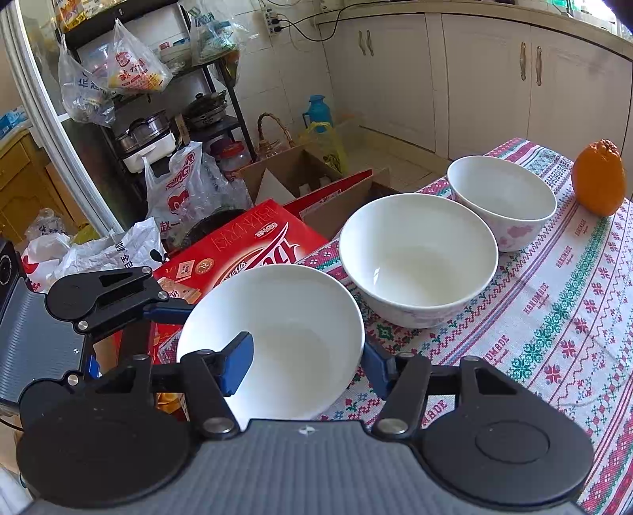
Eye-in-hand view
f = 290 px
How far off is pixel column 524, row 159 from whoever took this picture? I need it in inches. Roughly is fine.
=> 13 inches.
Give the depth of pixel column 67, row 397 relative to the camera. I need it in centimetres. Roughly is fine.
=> 11 centimetres.
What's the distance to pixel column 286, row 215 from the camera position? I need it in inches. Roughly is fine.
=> 23 inches.
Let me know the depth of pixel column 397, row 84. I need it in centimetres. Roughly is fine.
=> 116 centimetres.
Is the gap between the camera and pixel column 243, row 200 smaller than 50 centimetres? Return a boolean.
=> False
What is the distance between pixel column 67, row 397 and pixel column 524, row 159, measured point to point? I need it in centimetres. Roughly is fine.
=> 55 centimetres.
